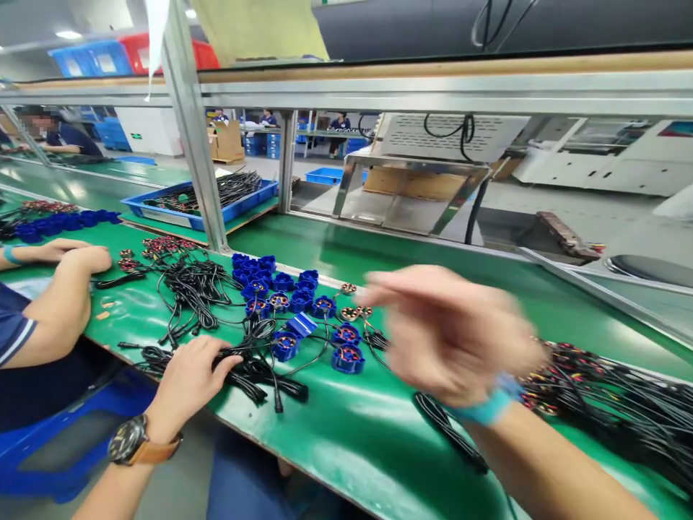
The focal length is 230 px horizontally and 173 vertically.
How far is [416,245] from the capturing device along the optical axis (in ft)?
3.151

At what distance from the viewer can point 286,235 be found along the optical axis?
33.27 inches

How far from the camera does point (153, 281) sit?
0.471 m

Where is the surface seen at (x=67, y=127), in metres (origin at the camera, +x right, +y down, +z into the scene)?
(-2.521, -1.650, 1.428)

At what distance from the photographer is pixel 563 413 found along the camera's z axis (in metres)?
0.469

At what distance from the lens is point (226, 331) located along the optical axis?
407mm

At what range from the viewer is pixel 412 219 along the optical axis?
111.1 centimetres

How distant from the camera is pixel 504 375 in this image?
0.663ft

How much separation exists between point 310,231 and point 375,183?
27.86 inches

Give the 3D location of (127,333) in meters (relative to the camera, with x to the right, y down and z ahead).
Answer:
(-0.418, 0.192, 0.339)

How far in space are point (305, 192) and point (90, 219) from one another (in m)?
1.177

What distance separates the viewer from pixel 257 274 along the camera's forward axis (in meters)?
0.517

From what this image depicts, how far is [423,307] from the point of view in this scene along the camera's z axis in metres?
0.136

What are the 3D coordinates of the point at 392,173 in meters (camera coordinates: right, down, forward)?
(0.223, -0.617, 1.352)
